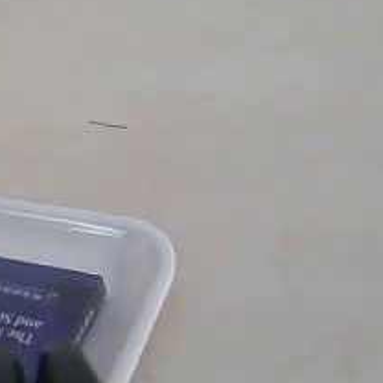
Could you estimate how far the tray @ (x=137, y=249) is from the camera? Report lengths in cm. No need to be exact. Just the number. 40
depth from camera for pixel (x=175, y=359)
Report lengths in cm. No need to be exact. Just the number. 35
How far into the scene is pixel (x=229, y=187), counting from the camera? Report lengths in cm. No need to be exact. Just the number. 43
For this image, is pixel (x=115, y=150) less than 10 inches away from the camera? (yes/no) no
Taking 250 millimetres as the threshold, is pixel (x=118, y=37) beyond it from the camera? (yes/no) yes
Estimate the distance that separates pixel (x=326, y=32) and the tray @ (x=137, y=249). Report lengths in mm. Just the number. 207
